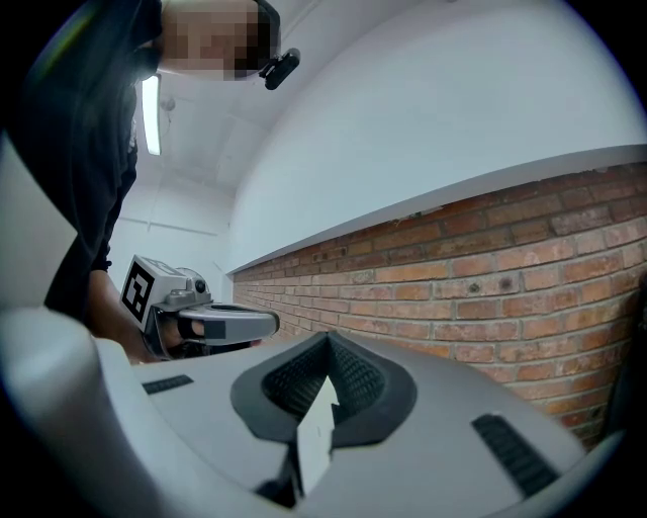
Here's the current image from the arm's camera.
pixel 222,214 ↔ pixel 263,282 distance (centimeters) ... 220
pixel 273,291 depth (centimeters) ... 114
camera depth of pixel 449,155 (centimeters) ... 25
